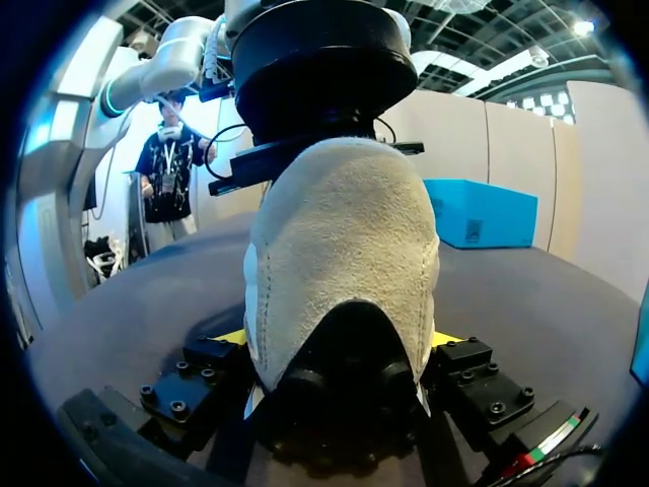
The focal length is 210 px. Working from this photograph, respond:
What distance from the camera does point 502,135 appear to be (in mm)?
1377

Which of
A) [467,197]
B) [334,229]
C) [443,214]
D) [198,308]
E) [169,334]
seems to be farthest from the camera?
[443,214]

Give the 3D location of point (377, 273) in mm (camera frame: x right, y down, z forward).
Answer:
(12, 7, 63)

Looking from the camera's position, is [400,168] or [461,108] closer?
[400,168]

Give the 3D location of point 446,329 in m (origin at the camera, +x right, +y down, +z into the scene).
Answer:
(0.094, 0.069, 0.159)

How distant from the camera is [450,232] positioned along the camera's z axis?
16.30 inches

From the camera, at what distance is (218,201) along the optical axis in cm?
174.8

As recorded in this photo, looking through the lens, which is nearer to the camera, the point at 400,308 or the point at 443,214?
the point at 400,308

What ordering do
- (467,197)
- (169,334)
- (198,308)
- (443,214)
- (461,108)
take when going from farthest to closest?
(461,108), (443,214), (467,197), (198,308), (169,334)

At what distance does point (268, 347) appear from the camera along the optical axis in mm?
63

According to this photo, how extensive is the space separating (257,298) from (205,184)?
6.715 feet

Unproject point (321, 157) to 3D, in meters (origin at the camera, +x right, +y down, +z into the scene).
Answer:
(-0.005, -0.029, 0.064)

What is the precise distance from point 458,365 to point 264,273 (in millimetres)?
79

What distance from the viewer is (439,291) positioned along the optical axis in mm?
226

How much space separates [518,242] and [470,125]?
1.740 metres

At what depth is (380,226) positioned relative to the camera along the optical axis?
6.5 cm

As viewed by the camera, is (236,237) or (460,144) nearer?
(236,237)

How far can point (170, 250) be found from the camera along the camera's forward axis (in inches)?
13.81

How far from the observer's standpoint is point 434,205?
0.476 m

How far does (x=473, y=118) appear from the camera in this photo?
4.701ft

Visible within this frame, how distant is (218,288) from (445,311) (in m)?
0.248

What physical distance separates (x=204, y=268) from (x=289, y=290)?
10.95 inches

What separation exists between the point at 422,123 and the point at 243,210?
1.857 meters
